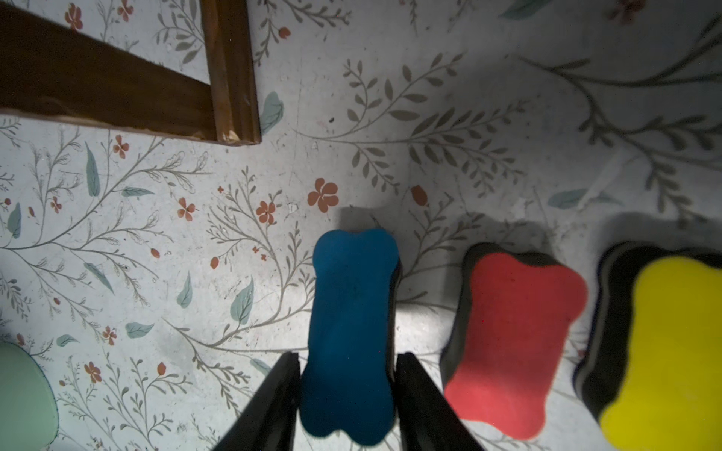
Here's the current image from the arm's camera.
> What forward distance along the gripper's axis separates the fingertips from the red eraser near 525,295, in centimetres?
Approximately 1.1 centimetres.
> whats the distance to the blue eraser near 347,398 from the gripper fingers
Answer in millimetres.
That's about 12 millimetres.
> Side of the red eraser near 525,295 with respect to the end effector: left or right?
I'm going with right.
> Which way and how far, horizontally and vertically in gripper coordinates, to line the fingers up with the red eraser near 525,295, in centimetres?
Shift 6.5 centimetres right and 2.2 centimetres up.
